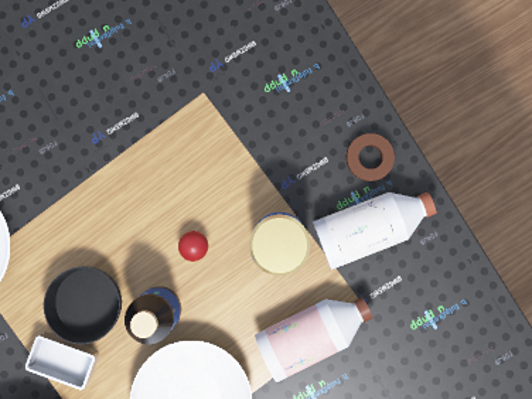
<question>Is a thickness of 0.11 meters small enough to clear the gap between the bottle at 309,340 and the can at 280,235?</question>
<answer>no</answer>
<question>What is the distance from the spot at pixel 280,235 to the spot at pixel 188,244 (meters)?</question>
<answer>approximately 0.14 meters</answer>
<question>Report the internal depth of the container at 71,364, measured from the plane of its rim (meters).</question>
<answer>approximately 0.03 meters</answer>
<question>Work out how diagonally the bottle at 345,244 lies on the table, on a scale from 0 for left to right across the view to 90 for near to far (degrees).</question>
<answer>approximately 21 deg</answer>
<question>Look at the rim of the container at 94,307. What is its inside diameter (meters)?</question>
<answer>approximately 0.10 meters</answer>
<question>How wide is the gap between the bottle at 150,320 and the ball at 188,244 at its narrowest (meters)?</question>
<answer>approximately 0.05 meters</answer>
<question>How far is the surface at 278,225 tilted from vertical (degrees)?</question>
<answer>approximately 88 deg</answer>
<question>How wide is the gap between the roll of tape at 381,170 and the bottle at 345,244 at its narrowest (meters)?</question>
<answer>approximately 0.02 meters</answer>
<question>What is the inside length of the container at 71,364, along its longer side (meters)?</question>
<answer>approximately 0.08 meters</answer>
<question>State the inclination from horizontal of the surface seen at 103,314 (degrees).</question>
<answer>approximately 0 deg</answer>
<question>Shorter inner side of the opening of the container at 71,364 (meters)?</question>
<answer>approximately 0.04 meters</answer>
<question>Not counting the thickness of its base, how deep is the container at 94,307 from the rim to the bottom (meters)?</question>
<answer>approximately 0.04 meters</answer>
